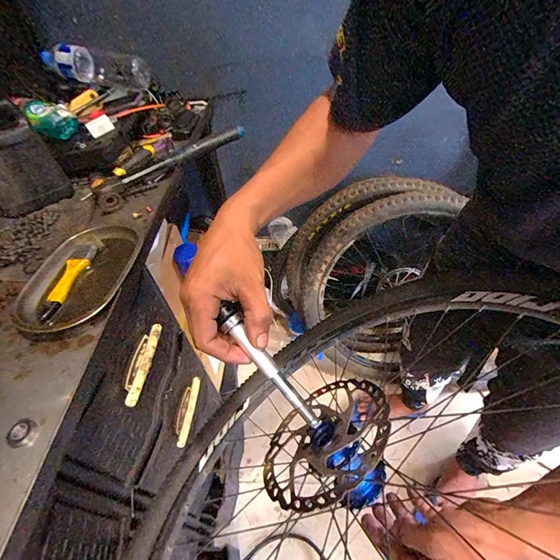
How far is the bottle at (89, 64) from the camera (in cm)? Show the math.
Edge pixels: (39, 57), (154, 78)
Physical size parallel to the image plane ≈ 30.5 cm
Apparent size = √((154 − 39)² + (78 − 57)²) = 117 px
Focal length ≈ 330 px
Depth = focal length × physical size ÷ apparent size = 330 × 30.5 ÷ 117 = 86.0 cm
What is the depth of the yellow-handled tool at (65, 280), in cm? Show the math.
Edge pixels: (93, 244), (38, 320)
Physical size parallel to the image plane ≈ 14.3 cm
Apparent size = √((93 − 38)² + (320 − 244)²) = 94 px
Depth = focal length × physical size ÷ apparent size = 330 × 14.3 ÷ 94 = 50.2 cm
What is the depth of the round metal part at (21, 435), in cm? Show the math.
Edge pixels: (7, 433), (37, 433)
Physical size parallel to the image plane ≈ 3.3 cm
Apparent size = 37 − 7 = 30 px
Depth = focal length × physical size ÷ apparent size = 330 × 3.3 ÷ 30 = 36.3 cm
